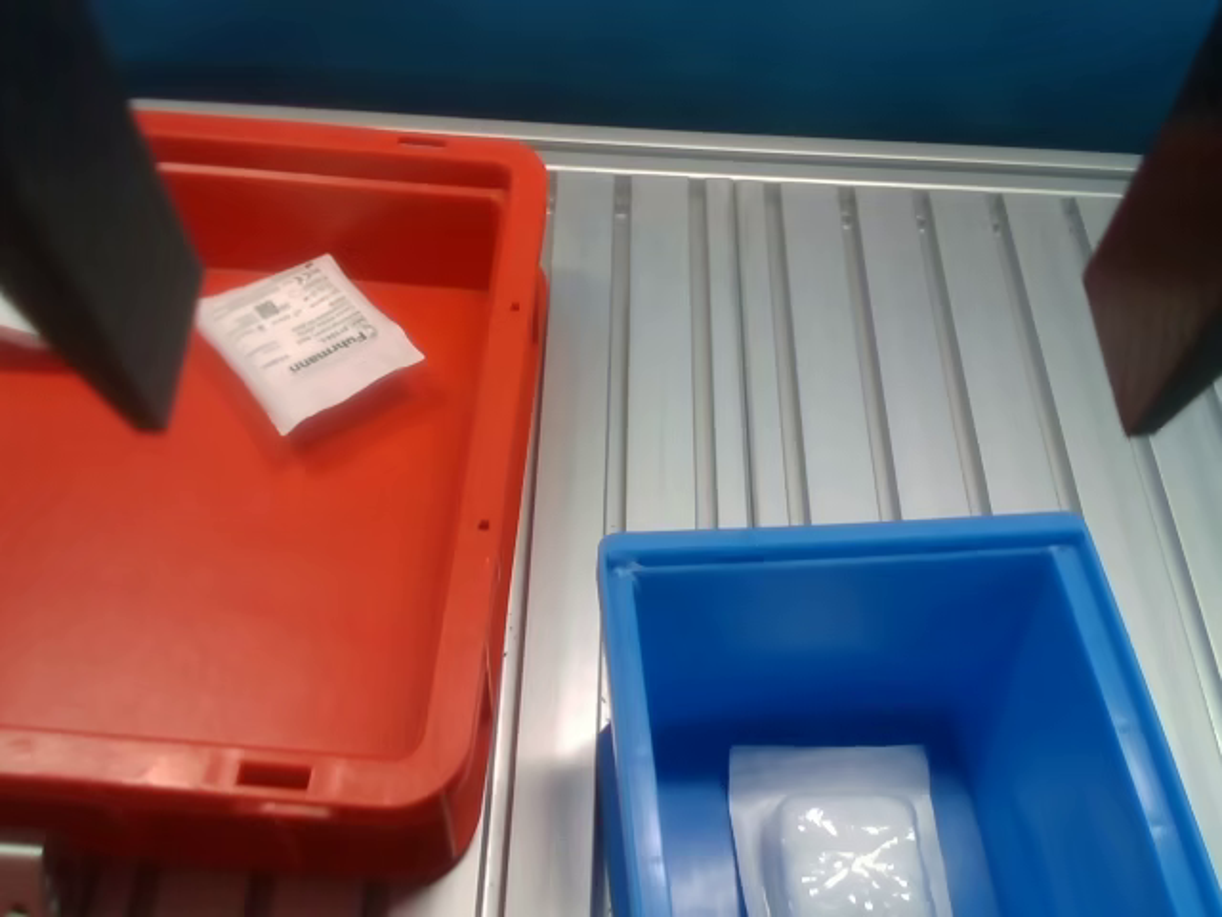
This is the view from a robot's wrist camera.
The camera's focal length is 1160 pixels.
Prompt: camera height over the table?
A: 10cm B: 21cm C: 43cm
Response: C

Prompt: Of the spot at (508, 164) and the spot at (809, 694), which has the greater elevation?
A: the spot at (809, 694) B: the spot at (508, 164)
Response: B

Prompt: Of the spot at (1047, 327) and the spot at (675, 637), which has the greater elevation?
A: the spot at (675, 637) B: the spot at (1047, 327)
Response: A

